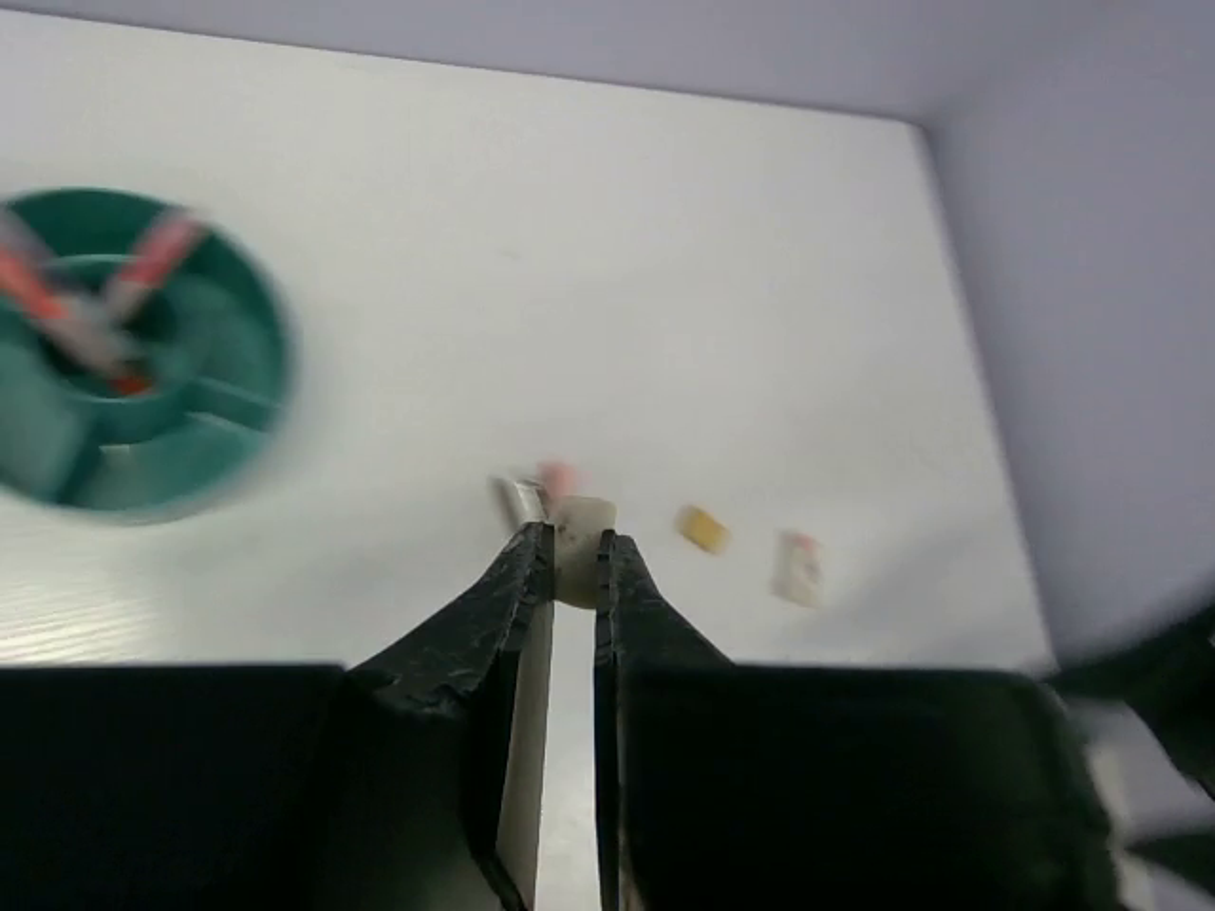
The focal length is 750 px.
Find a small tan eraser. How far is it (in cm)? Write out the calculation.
Pixel: (703, 530)
Edges: (681, 513), (725, 547)
Size in the image = √((725 − 681)² + (547 − 513)²) = 56 px
Physical size ≈ 4.6 cm
Distance = focal length × physical size / size in the image = 750 × 4.6 / 56 = 61.6 cm
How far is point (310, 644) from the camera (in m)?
0.431
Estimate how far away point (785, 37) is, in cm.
61.3
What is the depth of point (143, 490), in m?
0.378
